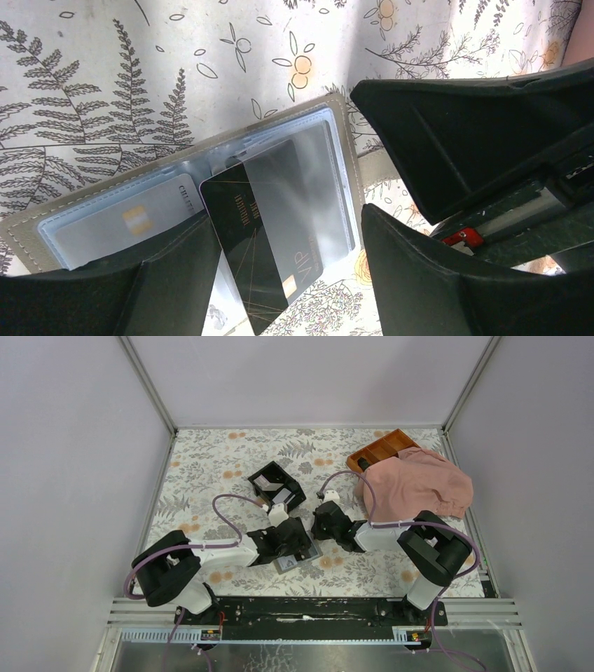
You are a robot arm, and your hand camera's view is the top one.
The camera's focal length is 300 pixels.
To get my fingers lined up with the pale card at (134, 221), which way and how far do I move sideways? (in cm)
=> 7 centimetres left
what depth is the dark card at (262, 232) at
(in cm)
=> 15 centimetres
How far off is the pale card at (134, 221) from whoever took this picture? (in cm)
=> 13 centimetres
